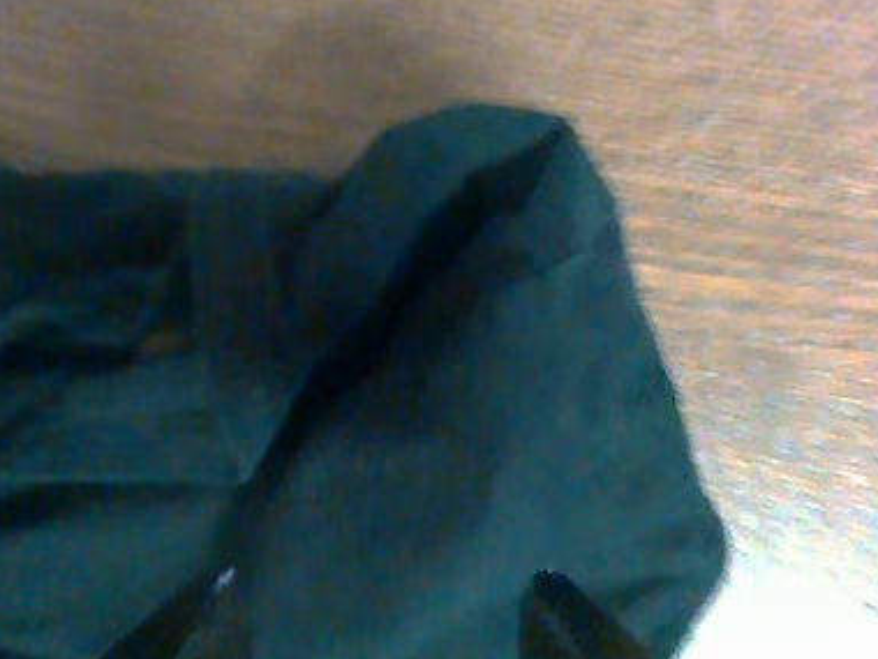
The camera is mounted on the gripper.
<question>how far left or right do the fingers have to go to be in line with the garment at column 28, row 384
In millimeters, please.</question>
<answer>80 millimeters left to line up with the garment at column 28, row 384.</answer>
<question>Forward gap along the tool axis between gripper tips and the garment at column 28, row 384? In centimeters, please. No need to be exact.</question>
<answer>Roughly 8 centimeters ahead of the tips.</answer>
